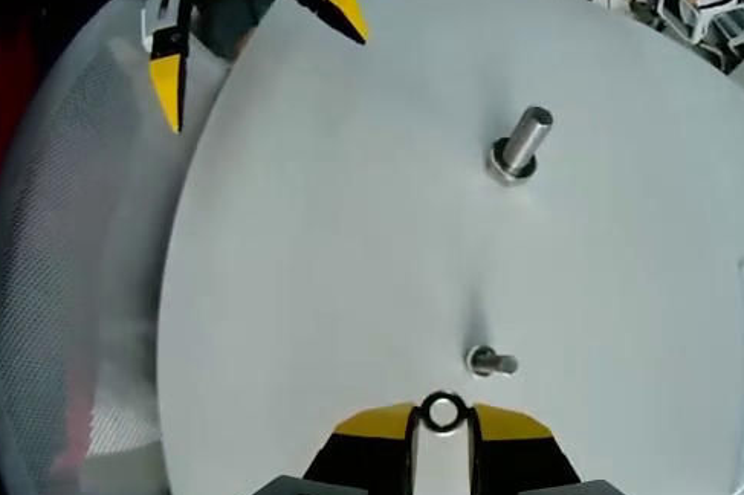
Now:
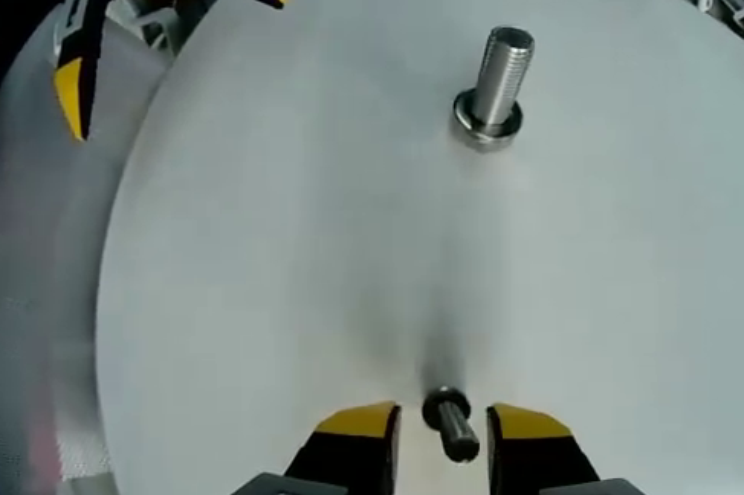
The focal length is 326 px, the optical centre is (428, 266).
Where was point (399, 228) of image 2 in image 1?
[447, 237]
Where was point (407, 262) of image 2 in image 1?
[452, 261]
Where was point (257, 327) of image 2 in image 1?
[337, 303]
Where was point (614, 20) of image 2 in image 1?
[612, 71]
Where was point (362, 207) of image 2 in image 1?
[421, 219]
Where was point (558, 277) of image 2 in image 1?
[553, 277]
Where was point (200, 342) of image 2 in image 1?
[283, 315]
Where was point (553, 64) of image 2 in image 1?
[559, 116]
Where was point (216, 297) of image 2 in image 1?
[299, 279]
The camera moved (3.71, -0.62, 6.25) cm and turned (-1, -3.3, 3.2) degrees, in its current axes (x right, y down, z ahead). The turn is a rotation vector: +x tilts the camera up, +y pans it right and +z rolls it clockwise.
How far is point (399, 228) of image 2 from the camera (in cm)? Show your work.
In image 1: (447, 237)
Lens distortion: small
With the camera's turn undone = (447, 237) rotated by (1, 3.3, -3.2) degrees = (464, 230)
Parallax in x = 464 - 399 = 65 px
Pixels from centre = 464 - 428 = 36 px
Depth = (focal length · move right - pixels from centre · move ahead) / parallax = (326 · 3.71 - 36 · 6.25) / 65 = (1209.46 - 225) / 65 = 984.46 / 65 = 15.1 cm
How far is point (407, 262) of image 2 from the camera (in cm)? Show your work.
In image 1: (452, 261)
Lens distortion: small
With the camera's turn undone = (452, 261) rotated by (1, 3.3, -3.2) degrees = (471, 253)
Parallax in x = 471 - 407 = 64 px
Pixels from centre = 471 - 428 = 43 px
Depth = (focal length · move right - pixels from centre · move ahead) / parallax = (326 · 3.71 - 43 · 6.25) / 64 = (1209.46 - 268.75) / 64 = 940.71 / 64 = 14.7 cm
